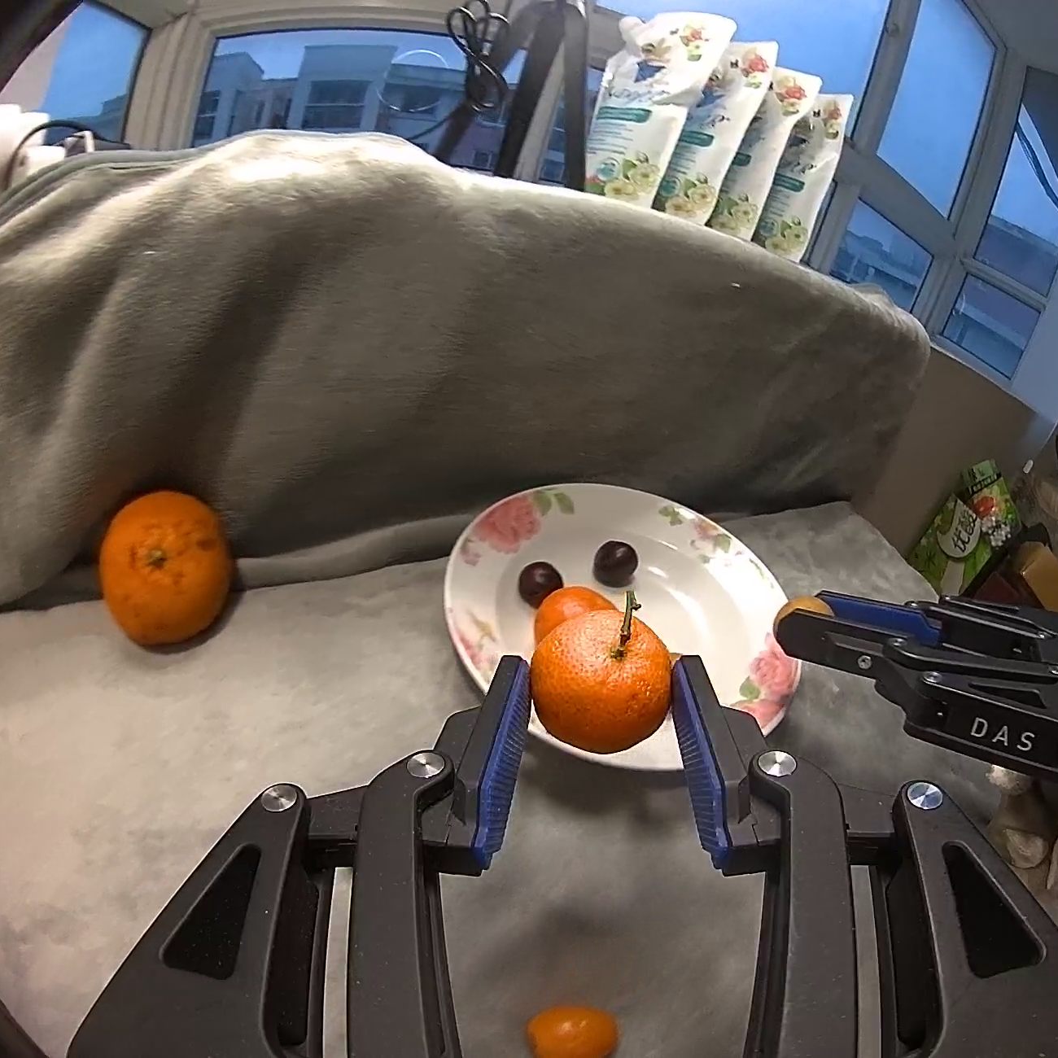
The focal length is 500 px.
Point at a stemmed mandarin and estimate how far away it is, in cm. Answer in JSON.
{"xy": [601, 682], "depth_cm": 11.0}
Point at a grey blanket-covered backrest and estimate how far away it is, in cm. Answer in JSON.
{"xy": [448, 326], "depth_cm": 18.8}
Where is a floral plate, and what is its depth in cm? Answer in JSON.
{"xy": [692, 603], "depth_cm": 27.8}
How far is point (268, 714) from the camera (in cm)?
16.6
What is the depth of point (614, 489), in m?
0.302
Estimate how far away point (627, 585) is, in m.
0.281
